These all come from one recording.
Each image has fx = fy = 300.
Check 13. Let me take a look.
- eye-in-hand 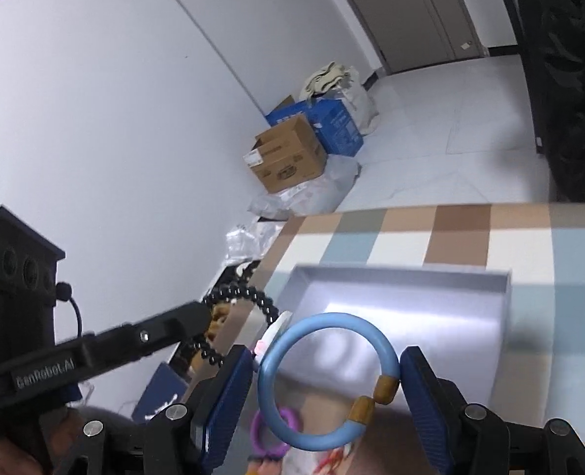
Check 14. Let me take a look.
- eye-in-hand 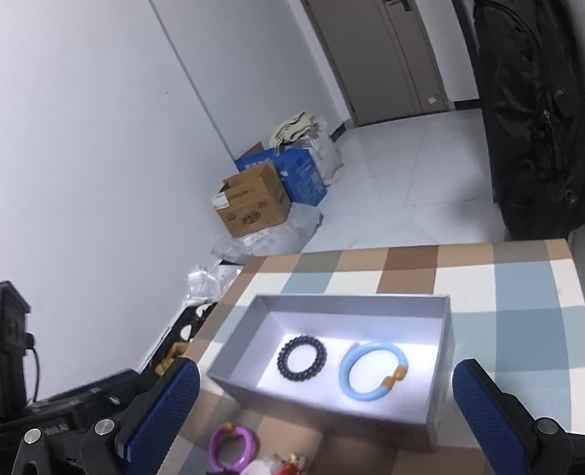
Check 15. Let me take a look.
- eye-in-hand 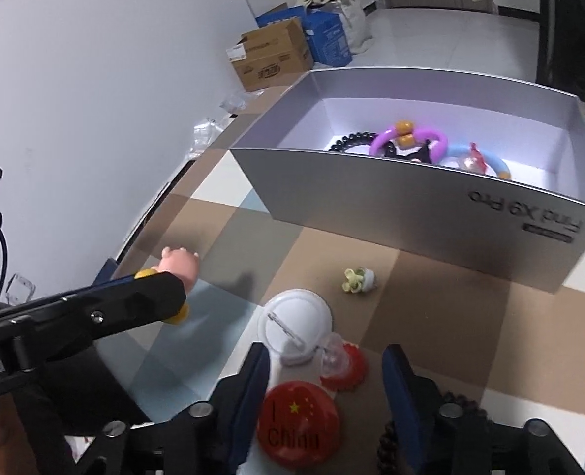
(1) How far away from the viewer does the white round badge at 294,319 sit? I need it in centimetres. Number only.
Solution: 15.4
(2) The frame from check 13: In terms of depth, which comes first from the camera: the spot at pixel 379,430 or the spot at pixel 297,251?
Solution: spot at pixel 379,430
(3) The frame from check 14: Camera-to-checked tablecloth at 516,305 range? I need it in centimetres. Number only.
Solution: 20.9
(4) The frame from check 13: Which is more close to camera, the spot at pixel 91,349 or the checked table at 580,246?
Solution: spot at pixel 91,349
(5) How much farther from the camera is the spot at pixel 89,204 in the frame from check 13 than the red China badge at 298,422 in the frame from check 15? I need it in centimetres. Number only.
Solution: 72.6
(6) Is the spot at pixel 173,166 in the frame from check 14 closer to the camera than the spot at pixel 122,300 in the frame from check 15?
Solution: No.
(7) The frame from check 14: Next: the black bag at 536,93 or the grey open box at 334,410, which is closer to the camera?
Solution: grey open box
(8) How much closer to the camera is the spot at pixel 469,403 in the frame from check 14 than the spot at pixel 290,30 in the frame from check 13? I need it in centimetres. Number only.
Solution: 142.9
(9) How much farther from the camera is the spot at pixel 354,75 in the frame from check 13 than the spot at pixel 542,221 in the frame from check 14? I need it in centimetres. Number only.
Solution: 110.9
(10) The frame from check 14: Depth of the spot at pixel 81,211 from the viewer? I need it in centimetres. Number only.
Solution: 85.6
